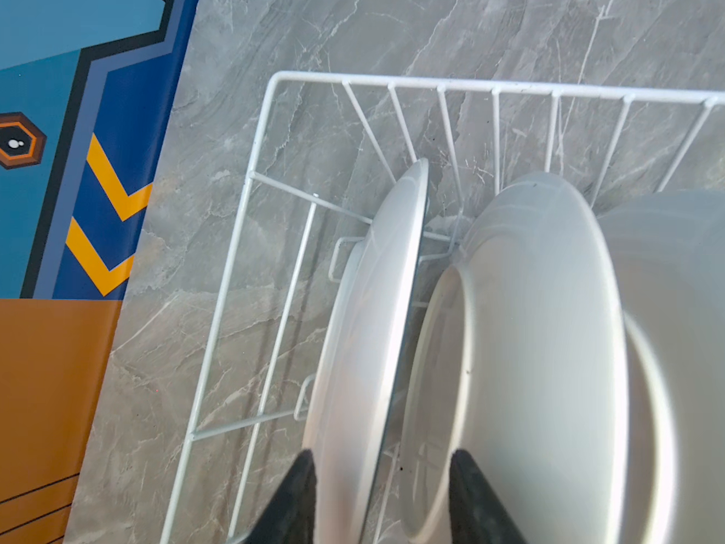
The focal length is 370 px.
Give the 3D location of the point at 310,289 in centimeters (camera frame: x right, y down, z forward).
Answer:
(-4.5, 1.3, 32.6)

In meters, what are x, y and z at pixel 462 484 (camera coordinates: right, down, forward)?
(0.023, 0.045, 0.083)

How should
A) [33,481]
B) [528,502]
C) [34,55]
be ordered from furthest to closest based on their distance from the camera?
[33,481]
[34,55]
[528,502]

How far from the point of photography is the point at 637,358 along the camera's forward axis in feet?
0.371

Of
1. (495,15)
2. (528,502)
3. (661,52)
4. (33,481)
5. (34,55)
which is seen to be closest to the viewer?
(528,502)

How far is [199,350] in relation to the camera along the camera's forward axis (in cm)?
37.7

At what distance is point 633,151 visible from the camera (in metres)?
0.225

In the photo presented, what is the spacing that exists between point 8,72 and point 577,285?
1.508 ft

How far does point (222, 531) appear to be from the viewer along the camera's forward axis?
1.140 feet

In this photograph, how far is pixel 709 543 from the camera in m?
0.090

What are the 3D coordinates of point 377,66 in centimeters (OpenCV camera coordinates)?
(1.3, -16.5, 31.1)

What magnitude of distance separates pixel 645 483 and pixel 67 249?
1.616 ft

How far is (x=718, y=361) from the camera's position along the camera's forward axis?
9.6 centimetres

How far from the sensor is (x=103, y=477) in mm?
422

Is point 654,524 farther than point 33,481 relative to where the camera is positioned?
No

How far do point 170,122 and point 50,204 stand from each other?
13.9 centimetres

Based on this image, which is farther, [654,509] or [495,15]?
[495,15]

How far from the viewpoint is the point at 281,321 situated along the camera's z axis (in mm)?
313

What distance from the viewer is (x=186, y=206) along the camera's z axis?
40.0 cm

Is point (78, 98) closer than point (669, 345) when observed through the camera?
No

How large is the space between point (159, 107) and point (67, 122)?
0.094 meters

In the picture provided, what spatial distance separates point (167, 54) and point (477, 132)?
14.83 inches
